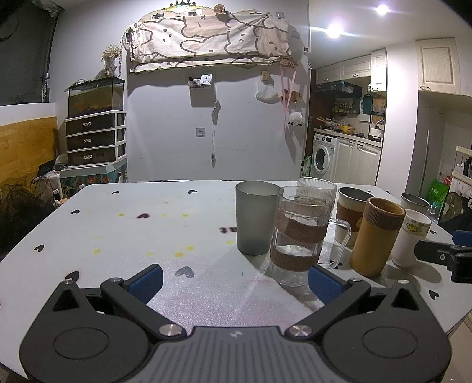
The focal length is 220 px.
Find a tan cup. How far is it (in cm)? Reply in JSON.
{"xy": [382, 220], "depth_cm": 27.1}
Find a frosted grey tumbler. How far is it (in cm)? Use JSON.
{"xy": [256, 197], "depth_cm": 31.7}
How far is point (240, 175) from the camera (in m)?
1.348
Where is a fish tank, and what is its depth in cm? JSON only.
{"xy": [102, 95], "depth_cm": 86.9}
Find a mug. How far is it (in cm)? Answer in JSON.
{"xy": [415, 226], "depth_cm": 28.6}
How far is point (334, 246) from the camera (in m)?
0.399
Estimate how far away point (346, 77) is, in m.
2.152
